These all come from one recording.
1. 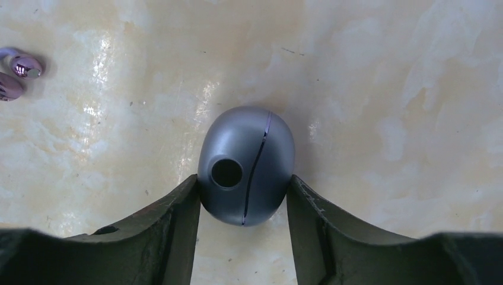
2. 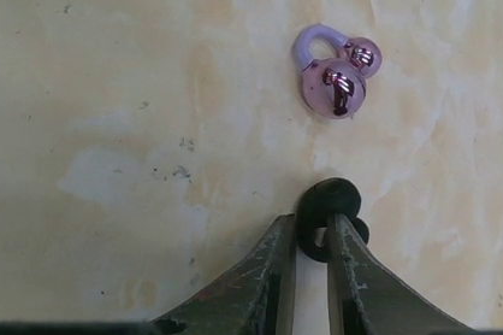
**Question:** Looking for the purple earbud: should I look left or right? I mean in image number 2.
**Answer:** right

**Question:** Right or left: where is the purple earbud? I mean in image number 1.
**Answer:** left

